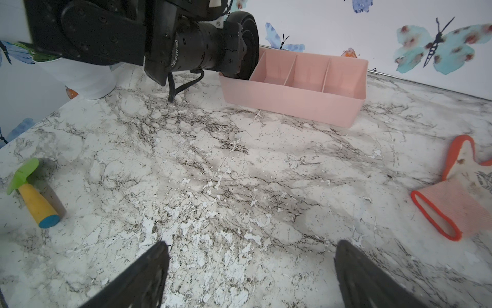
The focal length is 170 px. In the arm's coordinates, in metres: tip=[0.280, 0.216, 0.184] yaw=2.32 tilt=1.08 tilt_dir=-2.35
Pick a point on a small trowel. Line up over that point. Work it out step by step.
Small trowel: pixel (45, 215)
Spot straight below the gripper: (258, 270)
Error right in the image ≈ -0.355 m
Error up in the image ≈ 0.069 m
Image right, in the arm's axes = (cos(yaw), sin(yaw)) = (cos(2.32), sin(2.32)) = (-0.681, 0.732)
Image up, in the arm's axes = (-sin(yaw), cos(yaw)) = (-0.732, -0.681)
Move = error right * image right + error up * image up = -0.355 * (-0.681, 0.732) + 0.069 * (-0.732, -0.681) = (0.191, -0.307) m
Target = tip + move = (0.280, 0.216) + (0.191, -0.307) = (0.471, -0.091) m
Distance to move = sqrt(0.191^2 + (-0.307)^2) = 0.362 m
Lined up before the move (within 0.02 m)? 0.362 >= 0.02, so no
